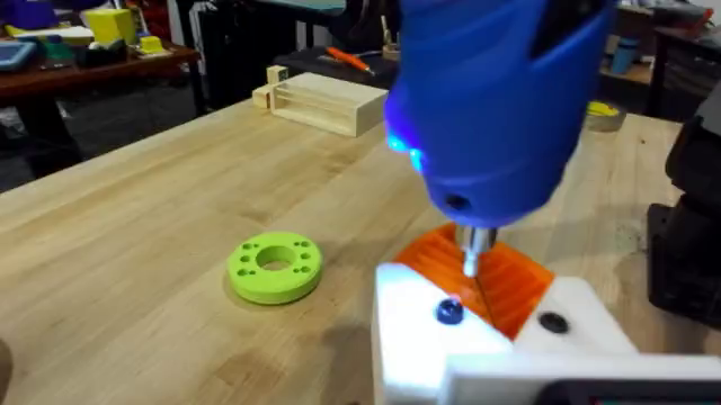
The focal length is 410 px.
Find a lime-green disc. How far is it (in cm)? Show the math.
Position in the image: (272, 287)
Edge pixels: (228, 268), (320, 268)
Span in pixels = 320 − 228 = 92 px
Real span ≈ 8.5 cm
Depth = focal length × real span ÷ span in pixels = 410 × 8.5 ÷ 92 = 37.9 cm
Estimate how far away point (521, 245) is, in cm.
45.7
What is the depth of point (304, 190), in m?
0.537
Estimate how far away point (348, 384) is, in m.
0.309
